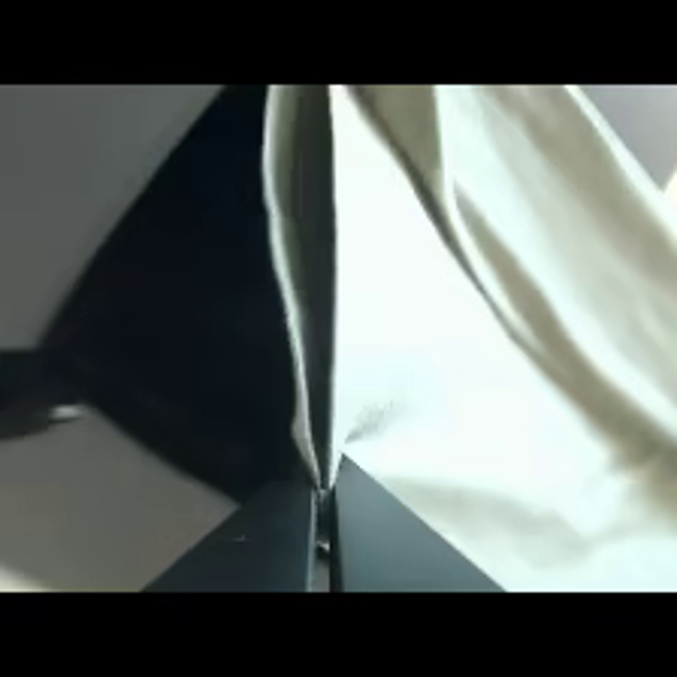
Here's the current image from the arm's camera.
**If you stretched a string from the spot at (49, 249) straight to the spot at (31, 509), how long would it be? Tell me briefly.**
Roughly 0.099 meters in a straight line.

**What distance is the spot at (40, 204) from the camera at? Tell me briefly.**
That's 0.266 meters.

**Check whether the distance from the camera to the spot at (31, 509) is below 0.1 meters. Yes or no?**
no

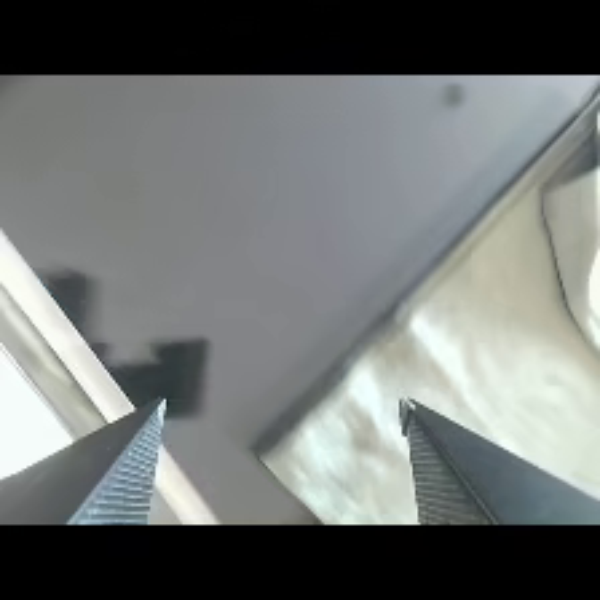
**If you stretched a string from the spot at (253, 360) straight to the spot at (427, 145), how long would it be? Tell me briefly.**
Roughly 0.136 meters in a straight line.

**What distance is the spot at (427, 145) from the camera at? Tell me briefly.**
That's 0.316 meters.

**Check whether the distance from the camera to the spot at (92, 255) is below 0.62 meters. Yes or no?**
yes

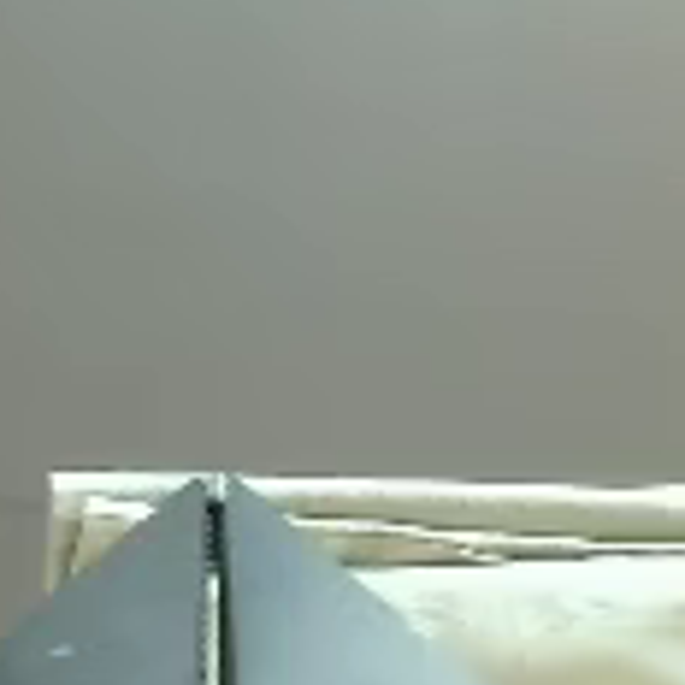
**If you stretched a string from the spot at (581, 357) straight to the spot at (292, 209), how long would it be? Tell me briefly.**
Roughly 0.105 meters in a straight line.

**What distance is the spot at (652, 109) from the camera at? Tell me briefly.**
That's 0.489 meters.

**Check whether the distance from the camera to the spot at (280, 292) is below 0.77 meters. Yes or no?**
yes

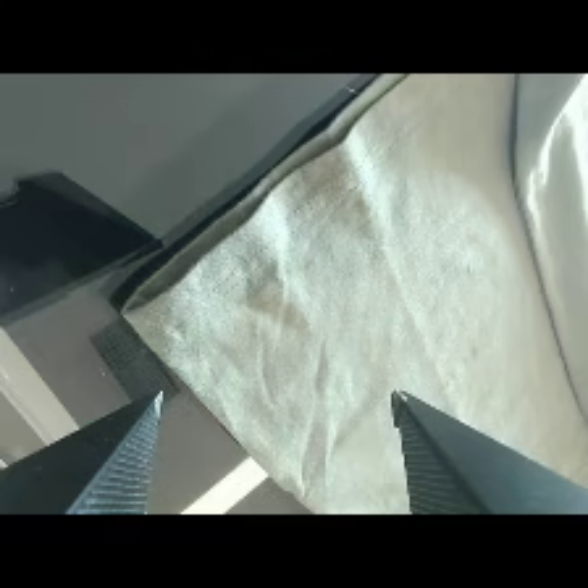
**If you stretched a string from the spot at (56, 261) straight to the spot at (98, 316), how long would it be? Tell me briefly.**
Roughly 0.023 meters in a straight line.

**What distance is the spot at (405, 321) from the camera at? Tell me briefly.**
That's 0.269 meters.

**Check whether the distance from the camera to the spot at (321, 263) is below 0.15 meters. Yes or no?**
no

